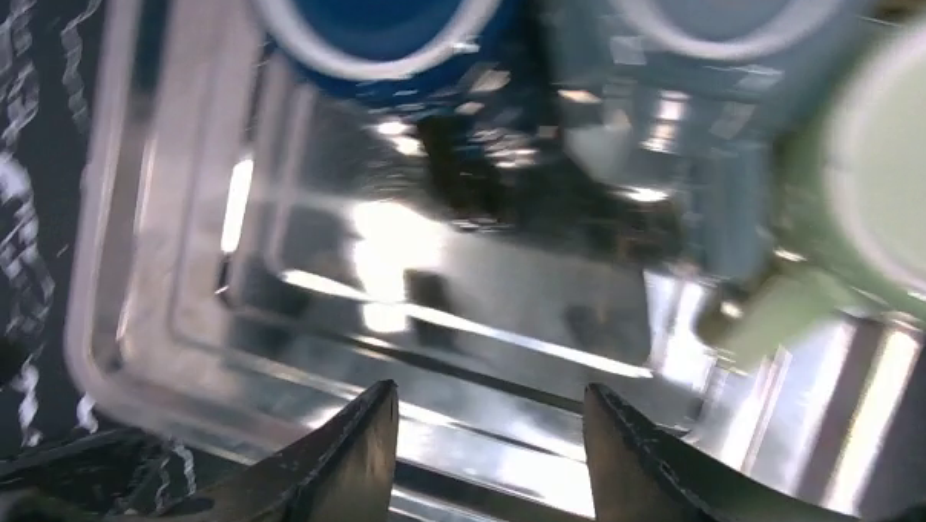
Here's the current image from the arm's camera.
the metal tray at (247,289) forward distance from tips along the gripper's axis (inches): 4
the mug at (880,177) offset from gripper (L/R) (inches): 4 right
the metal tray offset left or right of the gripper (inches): 4 left
